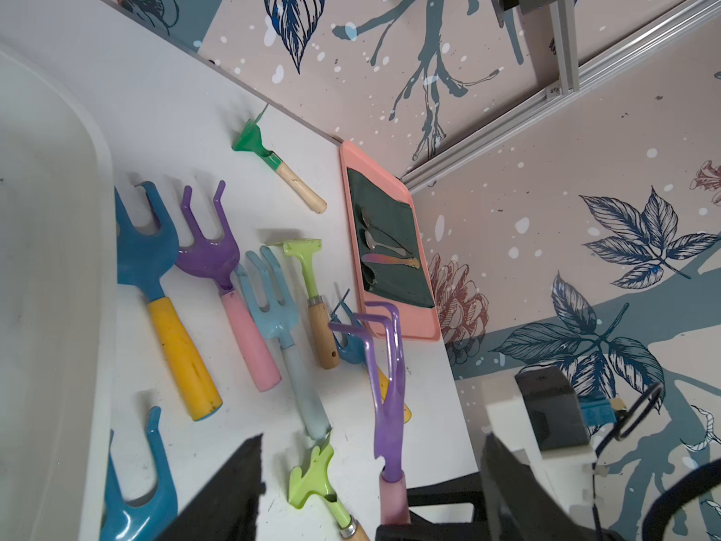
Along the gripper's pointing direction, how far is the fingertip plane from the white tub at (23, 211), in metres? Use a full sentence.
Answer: The remaining forward travel before the fingers are even with the white tub at (23, 211) is 0.155 metres.
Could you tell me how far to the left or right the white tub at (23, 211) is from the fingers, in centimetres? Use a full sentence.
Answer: The lateral move that lines the hand up with the white tub at (23, 211) is 25.0 centimetres to the left.
